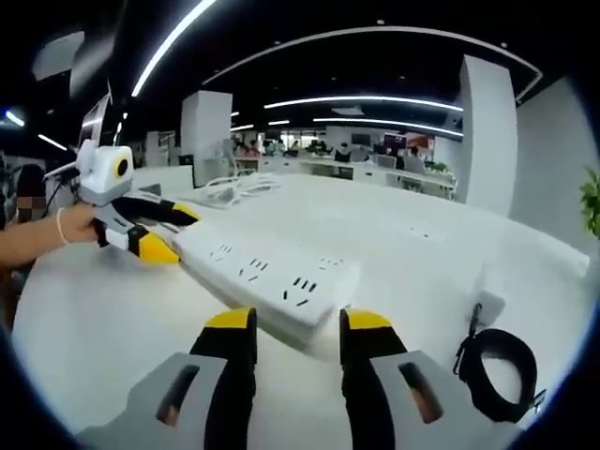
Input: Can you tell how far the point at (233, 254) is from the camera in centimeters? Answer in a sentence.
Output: In this image, the depth of the point at (233, 254) is roughly 16.9 cm.
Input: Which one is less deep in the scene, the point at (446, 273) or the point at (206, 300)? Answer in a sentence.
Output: Between the point at (446, 273) and the point at (206, 300), the one more in the foreground is the point at (206, 300).
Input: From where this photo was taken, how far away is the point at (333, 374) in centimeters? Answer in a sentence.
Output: The distance from the camera to the point at (333, 374) comes out to 9.1 cm.
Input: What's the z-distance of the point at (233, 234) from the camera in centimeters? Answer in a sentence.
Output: In this image, the depth of the point at (233, 234) is roughly 20.1 cm.
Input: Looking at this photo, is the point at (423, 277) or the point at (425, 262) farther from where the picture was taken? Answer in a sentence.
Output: For the point at (423, 277) versus the point at (425, 262), the deeper object is the point at (425, 262).
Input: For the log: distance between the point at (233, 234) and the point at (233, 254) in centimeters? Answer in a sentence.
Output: The point at (233, 234) and the point at (233, 254) are 3.7 cm apart.
